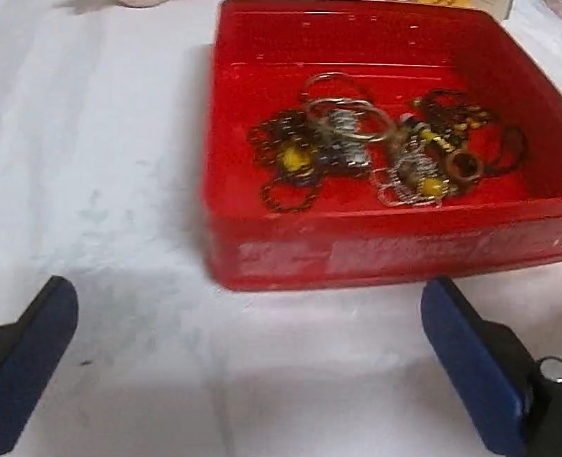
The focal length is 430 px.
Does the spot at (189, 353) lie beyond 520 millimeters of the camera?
no
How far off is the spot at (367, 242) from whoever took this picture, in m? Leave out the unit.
0.204
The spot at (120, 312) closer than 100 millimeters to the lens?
no
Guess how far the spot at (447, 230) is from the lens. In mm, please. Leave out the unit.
201
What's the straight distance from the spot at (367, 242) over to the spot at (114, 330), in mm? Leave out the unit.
140
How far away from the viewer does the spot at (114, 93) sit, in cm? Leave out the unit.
33.6
